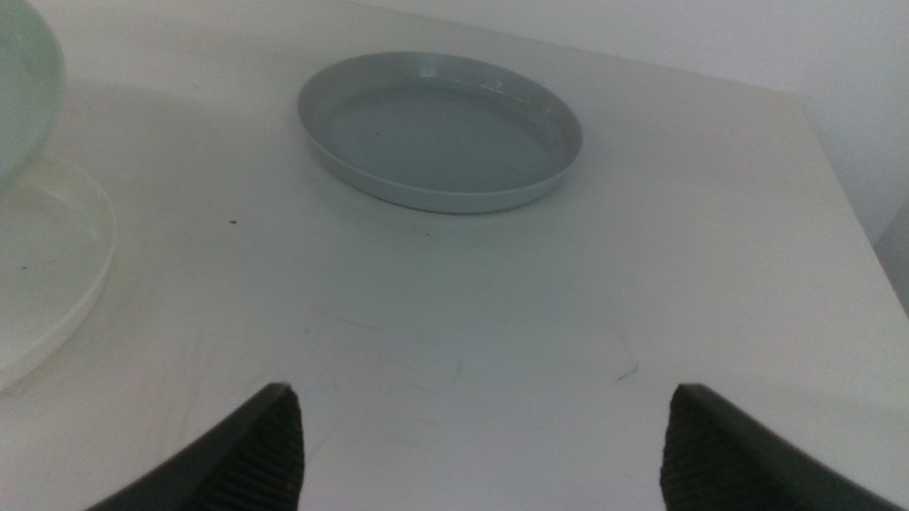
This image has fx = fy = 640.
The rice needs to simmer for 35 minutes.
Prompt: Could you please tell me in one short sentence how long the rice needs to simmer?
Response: The rice needs to simmer for 35 minutes.

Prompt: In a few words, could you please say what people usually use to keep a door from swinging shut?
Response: A doorstop

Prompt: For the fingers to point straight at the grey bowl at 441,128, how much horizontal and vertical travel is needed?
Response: Left by 1.6 cm and up by 0.4 cm.

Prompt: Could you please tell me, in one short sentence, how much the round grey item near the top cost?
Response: I can't tell its price from the photo.

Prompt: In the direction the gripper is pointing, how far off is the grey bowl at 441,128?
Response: ~34.2 cm.

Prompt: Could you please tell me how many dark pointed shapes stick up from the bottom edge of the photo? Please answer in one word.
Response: Two

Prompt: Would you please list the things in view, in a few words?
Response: Shallow round dishes, white surface, black gripper fingers

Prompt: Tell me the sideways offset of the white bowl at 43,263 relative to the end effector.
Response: Left by 19.4 cm.

